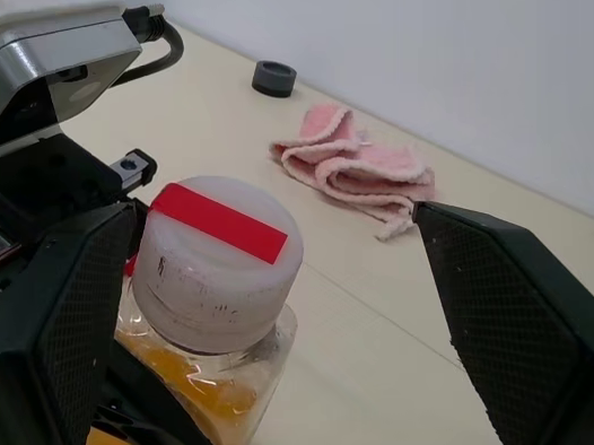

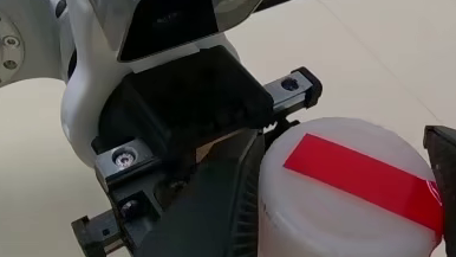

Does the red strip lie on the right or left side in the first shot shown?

left

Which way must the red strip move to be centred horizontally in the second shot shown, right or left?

left

